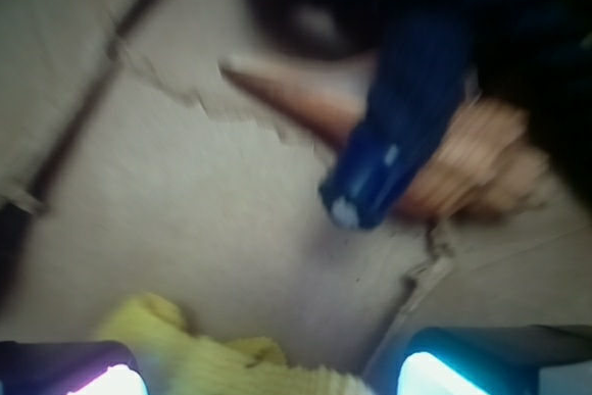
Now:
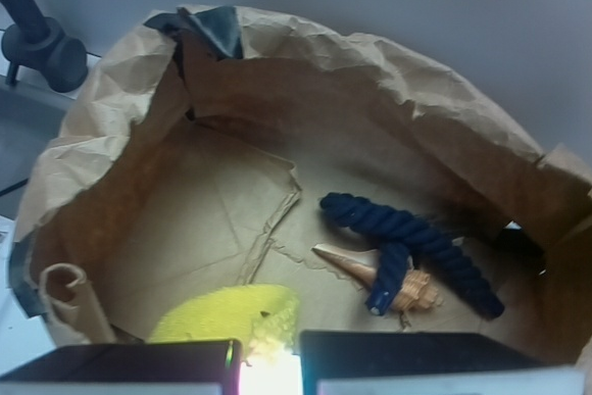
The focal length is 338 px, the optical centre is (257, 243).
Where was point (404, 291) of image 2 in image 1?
[450, 158]
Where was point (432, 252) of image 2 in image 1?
[536, 47]
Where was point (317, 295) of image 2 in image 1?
[230, 181]
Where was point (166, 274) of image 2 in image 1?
out of view
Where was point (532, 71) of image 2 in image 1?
out of view
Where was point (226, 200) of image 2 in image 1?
out of view
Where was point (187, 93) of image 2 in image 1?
out of view
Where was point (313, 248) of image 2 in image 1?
[223, 67]
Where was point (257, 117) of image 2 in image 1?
out of view
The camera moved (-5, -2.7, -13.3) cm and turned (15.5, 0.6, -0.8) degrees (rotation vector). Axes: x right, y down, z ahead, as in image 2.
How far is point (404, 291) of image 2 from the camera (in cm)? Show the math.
In image 1: (450, 158)
Lens distortion: too large to triangulate
Depth by eye ≈ 20.2 cm
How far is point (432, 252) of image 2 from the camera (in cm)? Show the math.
In image 1: (536, 47)
Lens distortion: too large to triangulate
Depth by eye ≈ 20.1 cm
